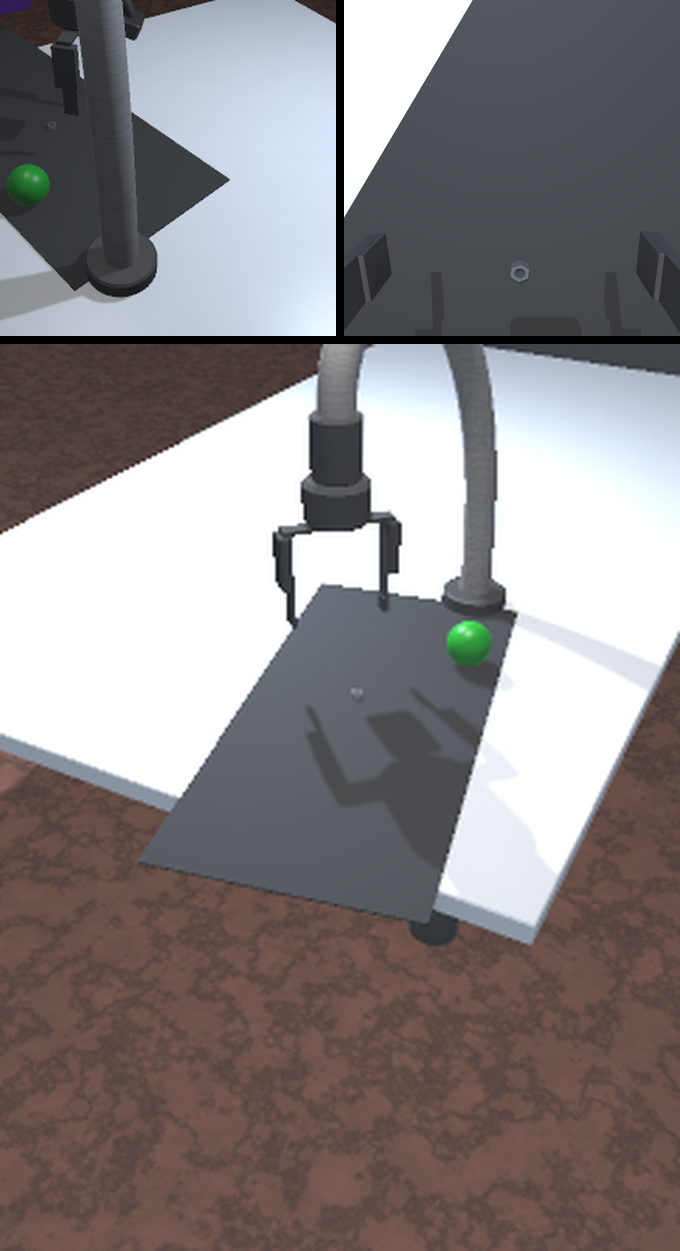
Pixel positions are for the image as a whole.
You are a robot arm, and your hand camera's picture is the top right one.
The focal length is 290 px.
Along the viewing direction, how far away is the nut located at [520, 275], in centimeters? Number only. 21.3
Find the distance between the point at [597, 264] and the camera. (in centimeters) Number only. 21.4
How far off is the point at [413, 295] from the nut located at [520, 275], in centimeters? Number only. 8.4
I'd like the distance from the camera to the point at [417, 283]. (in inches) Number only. 8.7
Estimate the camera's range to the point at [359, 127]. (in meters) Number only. 0.191
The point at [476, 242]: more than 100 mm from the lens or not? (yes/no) Yes
